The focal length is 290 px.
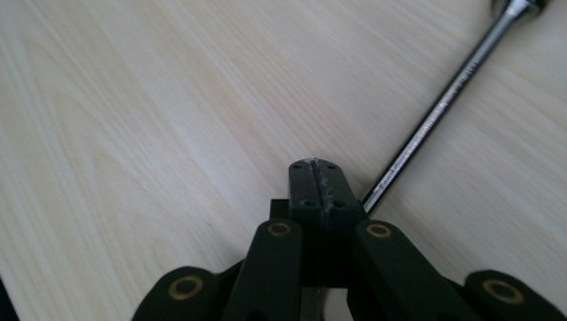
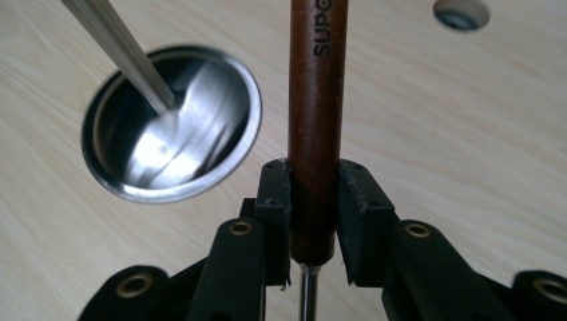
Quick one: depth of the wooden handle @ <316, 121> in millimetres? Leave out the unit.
80
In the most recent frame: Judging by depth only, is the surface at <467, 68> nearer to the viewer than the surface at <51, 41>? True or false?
true
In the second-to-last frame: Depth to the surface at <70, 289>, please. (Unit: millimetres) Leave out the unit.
127
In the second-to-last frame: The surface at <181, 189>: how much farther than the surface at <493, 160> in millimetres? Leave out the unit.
21
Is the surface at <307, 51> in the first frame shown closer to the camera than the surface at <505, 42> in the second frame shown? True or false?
true
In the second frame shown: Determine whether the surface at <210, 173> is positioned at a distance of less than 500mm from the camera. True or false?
true
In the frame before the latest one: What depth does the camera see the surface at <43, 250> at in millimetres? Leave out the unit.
133
